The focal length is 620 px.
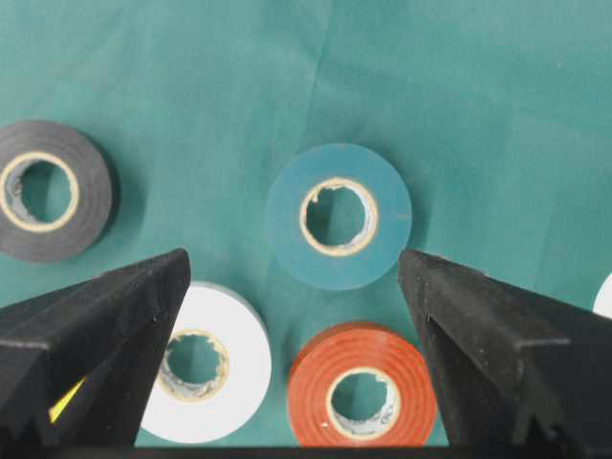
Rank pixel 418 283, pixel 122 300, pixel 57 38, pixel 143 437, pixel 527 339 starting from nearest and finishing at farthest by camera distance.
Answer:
pixel 527 339 < pixel 122 300 < pixel 418 283 < pixel 57 38 < pixel 143 437

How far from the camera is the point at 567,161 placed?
1.037 feet

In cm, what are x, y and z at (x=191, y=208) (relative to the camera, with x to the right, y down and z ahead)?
(-5.5, -1.4, 30.7)

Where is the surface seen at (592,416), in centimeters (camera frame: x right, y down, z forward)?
(3.6, 2.2, 7.8)

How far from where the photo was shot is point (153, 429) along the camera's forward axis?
297 millimetres

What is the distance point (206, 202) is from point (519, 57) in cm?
17.1

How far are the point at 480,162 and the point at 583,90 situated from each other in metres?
0.06

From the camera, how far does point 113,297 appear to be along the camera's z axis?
0.11 m

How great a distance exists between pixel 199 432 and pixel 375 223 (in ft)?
0.43

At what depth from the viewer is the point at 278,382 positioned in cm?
32.2

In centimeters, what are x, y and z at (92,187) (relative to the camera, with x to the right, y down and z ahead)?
(-9.7, -2.3, 28.6)

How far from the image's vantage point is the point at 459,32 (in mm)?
303

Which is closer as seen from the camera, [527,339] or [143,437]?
[527,339]

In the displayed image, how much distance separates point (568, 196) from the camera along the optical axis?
31.9cm

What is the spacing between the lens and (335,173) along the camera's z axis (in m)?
0.29

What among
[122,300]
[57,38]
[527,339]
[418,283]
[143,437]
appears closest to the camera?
[527,339]

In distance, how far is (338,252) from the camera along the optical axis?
0.29 meters

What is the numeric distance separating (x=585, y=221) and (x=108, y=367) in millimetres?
272

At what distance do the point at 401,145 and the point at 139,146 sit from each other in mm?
128

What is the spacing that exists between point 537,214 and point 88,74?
0.765 feet

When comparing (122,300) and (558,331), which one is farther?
(122,300)

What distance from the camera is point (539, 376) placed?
0.08 metres

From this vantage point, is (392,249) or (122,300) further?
(392,249)
